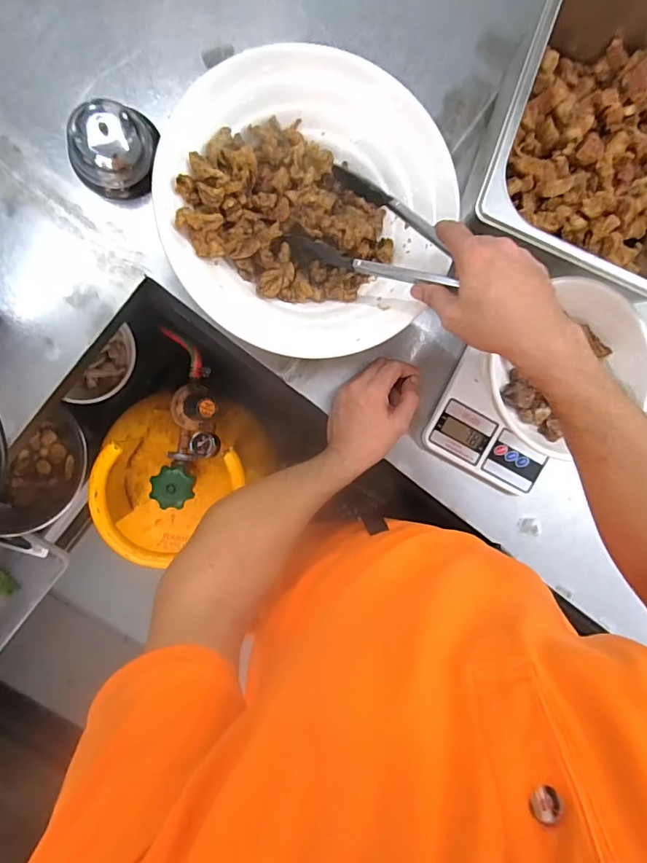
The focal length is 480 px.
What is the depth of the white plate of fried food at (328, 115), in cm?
48.9
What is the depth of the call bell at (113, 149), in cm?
48.5
